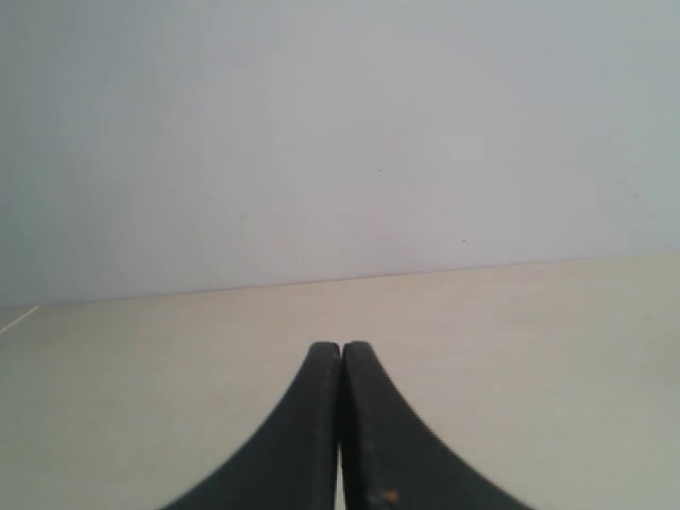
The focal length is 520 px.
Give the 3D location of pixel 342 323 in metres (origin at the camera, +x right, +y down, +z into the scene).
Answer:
(0.006, 0.115, 0.676)

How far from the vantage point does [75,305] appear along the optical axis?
947mm

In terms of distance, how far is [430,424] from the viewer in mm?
482

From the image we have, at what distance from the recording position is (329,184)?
0.739m

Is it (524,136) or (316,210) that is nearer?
(524,136)

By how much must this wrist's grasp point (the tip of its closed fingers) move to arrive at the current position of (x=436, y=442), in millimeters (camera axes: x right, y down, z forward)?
(15, -1, -42)

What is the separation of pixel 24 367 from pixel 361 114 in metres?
0.606

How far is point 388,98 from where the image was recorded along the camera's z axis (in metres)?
0.664

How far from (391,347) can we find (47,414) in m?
0.425

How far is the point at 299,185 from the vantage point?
0.753m

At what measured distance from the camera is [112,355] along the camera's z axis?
743 mm

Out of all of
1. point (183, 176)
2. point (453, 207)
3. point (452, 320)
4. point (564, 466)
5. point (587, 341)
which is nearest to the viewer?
point (564, 466)

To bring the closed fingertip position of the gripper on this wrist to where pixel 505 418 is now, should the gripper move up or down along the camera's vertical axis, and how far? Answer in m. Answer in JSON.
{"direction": "down", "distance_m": 0.131}

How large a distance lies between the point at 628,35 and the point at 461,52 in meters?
0.174

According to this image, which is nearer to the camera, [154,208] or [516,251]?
[516,251]

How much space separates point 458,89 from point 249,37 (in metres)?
0.273

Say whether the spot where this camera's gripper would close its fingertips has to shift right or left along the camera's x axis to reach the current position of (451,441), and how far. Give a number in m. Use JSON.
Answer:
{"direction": "right", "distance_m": 0.099}

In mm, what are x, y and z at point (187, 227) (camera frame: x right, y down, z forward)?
(-238, -10, 830)

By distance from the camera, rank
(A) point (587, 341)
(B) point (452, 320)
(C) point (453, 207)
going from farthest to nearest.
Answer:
(C) point (453, 207)
(B) point (452, 320)
(A) point (587, 341)

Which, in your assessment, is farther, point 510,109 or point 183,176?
point 183,176

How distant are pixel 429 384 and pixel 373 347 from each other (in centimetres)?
9.5

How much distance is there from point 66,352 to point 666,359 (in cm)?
76.9

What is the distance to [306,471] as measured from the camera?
69 mm

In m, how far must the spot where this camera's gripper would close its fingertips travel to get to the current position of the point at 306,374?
0.025

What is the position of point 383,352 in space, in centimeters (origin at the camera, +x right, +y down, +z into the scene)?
(5.1, 13.5, 60.0)

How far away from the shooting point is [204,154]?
76.5cm

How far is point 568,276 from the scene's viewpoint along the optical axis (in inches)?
25.65
